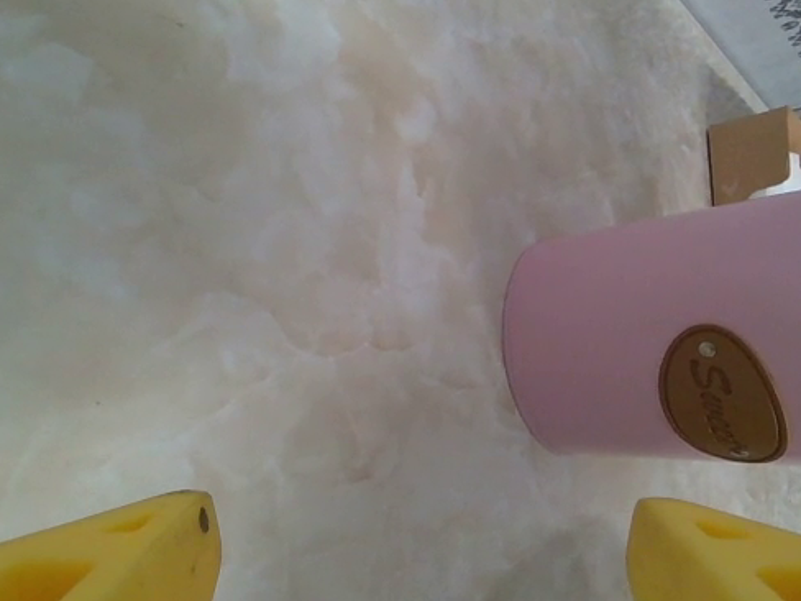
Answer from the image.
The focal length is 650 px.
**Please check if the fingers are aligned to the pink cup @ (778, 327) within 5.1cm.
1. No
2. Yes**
1

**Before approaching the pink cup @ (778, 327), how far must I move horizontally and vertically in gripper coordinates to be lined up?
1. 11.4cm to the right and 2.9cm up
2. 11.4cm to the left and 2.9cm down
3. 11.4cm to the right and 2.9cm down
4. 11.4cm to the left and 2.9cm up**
3

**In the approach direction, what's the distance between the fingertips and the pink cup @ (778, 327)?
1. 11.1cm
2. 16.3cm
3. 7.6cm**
1

